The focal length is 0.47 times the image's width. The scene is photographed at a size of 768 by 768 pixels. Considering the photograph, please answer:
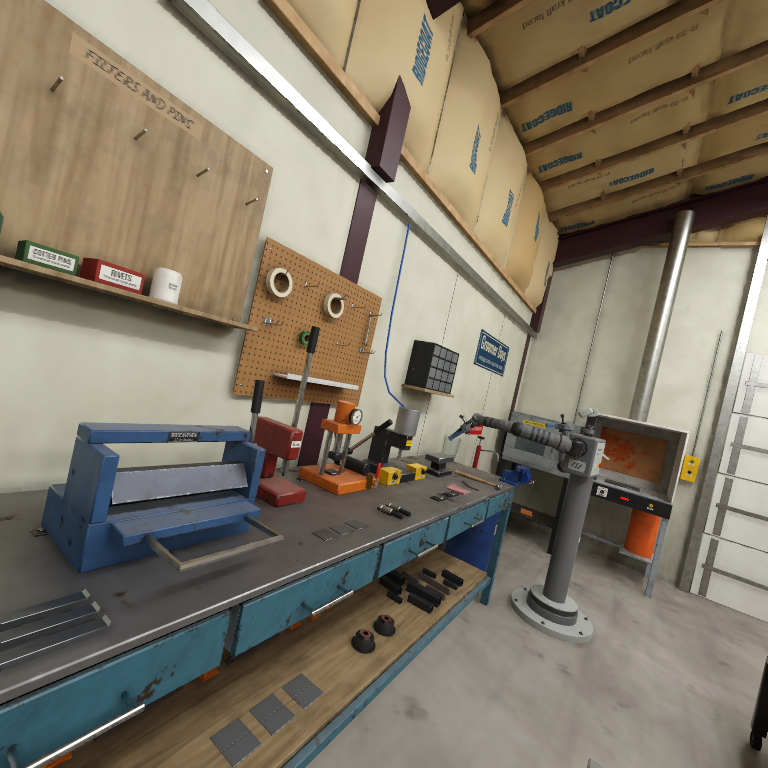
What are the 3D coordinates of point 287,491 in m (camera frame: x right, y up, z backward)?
(-0.335, -0.374, -1.343)

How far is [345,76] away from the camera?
5.315ft

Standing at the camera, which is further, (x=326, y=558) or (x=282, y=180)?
(x=282, y=180)

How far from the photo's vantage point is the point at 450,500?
73.76 inches

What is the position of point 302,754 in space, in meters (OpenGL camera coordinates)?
(-0.251, -1.143, -1.192)

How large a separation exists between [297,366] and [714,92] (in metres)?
3.693

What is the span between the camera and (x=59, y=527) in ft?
2.730

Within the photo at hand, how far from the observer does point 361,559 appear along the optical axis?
1.183 meters

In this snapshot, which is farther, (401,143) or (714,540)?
(714,540)

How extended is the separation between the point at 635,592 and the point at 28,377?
14.649 feet

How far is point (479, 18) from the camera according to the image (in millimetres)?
2281

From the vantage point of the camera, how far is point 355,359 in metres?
2.056

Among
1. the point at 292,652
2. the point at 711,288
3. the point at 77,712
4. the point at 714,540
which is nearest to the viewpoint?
the point at 77,712

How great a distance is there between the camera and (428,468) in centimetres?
235.8

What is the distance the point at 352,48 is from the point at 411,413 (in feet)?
5.415

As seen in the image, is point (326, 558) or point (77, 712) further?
point (326, 558)

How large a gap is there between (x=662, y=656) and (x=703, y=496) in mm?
1886

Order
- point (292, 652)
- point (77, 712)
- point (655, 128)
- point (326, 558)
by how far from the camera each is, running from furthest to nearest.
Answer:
point (655, 128) → point (292, 652) → point (326, 558) → point (77, 712)

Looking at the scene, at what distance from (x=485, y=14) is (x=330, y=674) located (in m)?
3.471

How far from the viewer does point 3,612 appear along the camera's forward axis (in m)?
0.629

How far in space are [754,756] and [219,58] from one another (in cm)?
371.6

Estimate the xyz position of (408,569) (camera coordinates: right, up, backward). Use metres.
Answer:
(0.158, -1.195, -2.491)

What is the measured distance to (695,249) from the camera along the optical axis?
4.093 metres
